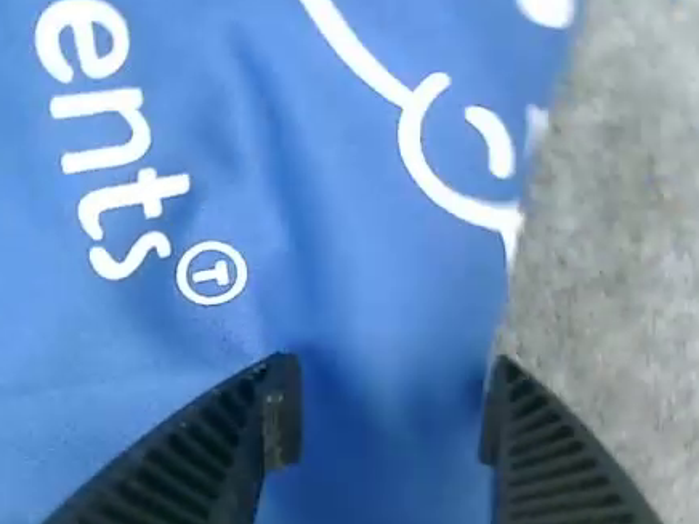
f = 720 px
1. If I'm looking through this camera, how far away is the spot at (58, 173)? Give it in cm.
About 13.6 cm from the camera.
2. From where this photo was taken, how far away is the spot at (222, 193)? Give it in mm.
It's roughly 141 mm from the lens.
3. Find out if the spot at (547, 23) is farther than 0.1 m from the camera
yes
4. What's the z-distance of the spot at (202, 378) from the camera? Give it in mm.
The spot at (202, 378) sits about 145 mm away.
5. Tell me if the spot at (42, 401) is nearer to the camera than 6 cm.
no
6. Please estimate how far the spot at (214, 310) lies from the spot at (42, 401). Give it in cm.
3.6 cm
